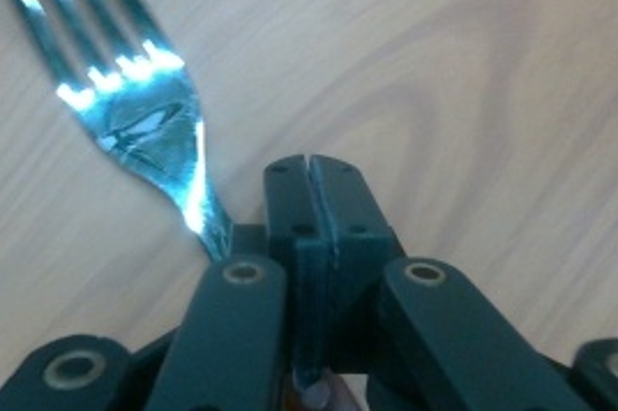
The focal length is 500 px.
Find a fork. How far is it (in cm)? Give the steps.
Pixel: (130, 98)
Endpoints: (85, 129), (183, 63)
Apparent size = sqrt((183 - 85)**2 + (129 - 63)**2) = 118 px
Physical size ~ 2.4 cm
Depth = focal length * physical size / apparent size = 500 * 2.4 / 118 = 10.2 cm
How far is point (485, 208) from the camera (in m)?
0.11
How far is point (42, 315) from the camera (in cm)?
10.1
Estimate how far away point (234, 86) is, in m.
0.11
